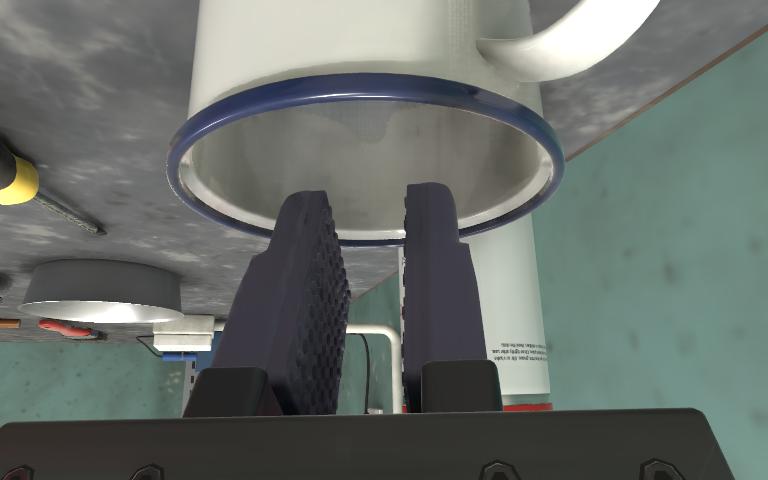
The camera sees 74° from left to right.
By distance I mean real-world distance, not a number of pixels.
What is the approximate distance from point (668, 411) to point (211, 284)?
585 mm

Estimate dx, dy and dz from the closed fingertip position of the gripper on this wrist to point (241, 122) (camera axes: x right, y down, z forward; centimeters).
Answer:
(-3.8, -3.5, 1.2)

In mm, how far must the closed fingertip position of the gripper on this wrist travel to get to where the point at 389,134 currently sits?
52

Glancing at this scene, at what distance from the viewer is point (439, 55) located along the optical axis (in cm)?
8.6

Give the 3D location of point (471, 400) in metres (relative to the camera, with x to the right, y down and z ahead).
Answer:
(0.012, 0.023, 0.072)

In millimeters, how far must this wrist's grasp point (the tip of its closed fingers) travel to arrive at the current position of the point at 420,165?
42

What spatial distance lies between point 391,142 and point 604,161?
14.34 inches

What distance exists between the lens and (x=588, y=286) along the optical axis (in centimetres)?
47.7

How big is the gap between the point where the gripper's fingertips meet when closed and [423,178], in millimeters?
38

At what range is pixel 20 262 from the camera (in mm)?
482

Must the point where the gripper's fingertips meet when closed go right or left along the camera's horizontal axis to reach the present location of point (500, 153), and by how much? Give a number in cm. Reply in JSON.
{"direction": "right", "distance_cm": 3.4}

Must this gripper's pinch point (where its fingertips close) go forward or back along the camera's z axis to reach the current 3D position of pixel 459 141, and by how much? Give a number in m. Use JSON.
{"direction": "forward", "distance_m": 0.024}

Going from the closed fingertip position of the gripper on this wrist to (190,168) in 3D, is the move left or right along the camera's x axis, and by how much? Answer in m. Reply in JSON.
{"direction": "left", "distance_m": 0.040}

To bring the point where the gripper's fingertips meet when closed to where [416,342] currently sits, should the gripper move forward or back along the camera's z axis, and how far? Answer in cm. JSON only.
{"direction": "back", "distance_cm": 4.8}

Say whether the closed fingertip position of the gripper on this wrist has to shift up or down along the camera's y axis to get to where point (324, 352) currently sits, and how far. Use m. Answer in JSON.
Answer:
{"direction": "down", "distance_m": 0.022}

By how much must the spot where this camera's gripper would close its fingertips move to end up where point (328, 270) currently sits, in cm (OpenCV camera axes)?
(-1.0, 0.5, -1.7)

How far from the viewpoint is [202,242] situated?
43.1cm

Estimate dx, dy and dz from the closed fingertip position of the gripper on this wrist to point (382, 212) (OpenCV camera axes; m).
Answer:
(0.002, -0.010, 0.029)

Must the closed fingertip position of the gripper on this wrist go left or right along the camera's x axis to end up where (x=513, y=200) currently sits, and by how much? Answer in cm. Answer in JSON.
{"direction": "right", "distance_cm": 3.6}

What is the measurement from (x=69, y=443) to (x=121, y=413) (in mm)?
2401
